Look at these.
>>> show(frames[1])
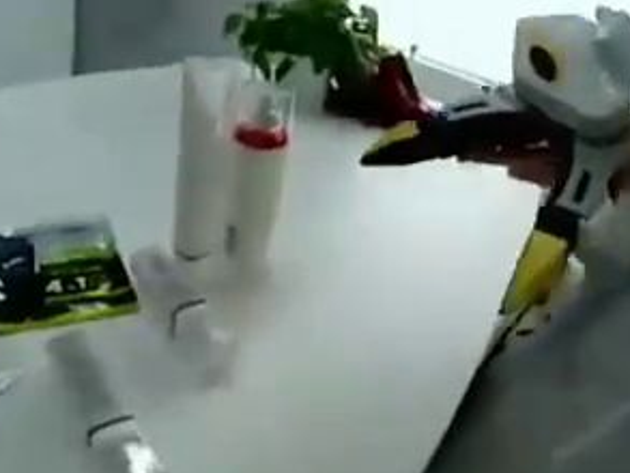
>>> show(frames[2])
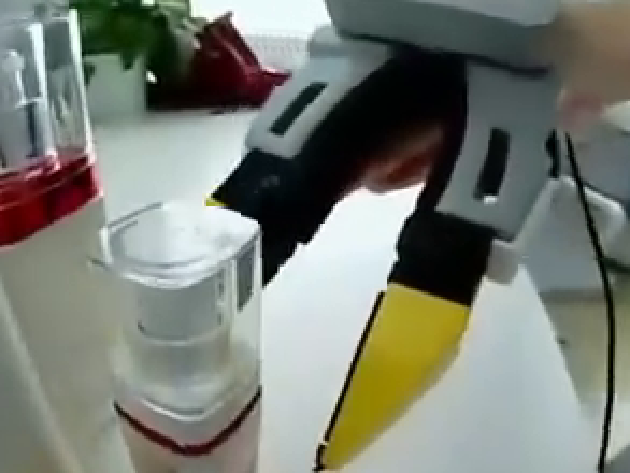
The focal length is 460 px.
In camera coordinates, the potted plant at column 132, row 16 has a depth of 670 millimetres.
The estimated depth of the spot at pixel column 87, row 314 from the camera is 104 millimetres.
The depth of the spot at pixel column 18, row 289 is 83 millimetres.
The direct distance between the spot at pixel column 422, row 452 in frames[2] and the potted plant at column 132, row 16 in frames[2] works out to 761 millimetres.
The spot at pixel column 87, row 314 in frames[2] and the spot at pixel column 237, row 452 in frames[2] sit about 52 millimetres from each other.
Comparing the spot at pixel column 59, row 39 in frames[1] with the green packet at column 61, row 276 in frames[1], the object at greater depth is the spot at pixel column 59, row 39 in frames[1].
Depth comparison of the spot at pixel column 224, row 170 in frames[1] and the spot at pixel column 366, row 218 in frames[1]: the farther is the spot at pixel column 366, row 218 in frames[1].
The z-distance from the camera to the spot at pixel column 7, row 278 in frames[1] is 320 millimetres.
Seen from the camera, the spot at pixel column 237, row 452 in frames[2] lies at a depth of 94 millimetres.
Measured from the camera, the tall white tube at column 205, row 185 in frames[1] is 327 millimetres away.
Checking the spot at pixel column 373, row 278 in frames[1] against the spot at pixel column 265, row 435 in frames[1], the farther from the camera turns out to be the spot at pixel column 373, row 278 in frames[1].
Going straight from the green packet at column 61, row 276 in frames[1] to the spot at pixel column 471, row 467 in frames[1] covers 357 millimetres.
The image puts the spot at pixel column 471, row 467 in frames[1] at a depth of 277 millimetres.
